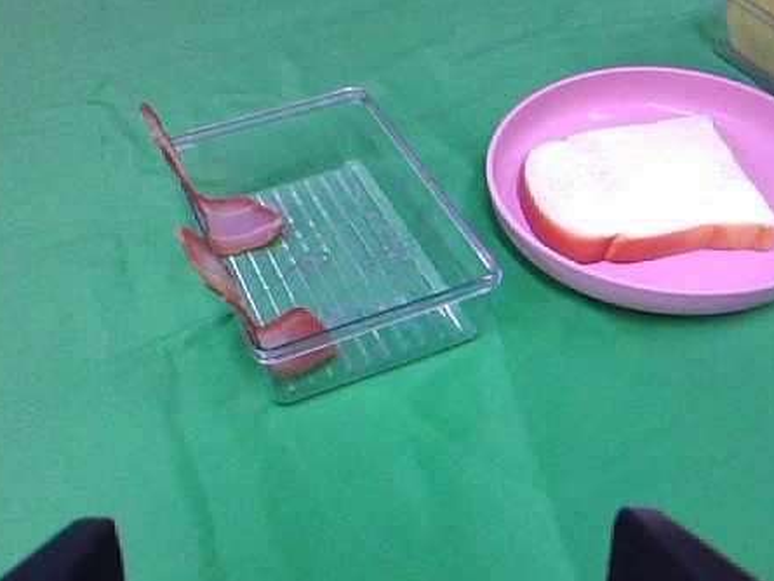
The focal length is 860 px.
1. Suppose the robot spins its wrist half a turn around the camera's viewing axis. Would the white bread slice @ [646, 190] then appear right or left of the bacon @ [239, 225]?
left
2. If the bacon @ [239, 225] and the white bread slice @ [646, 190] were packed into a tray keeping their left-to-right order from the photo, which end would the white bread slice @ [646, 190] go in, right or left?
right
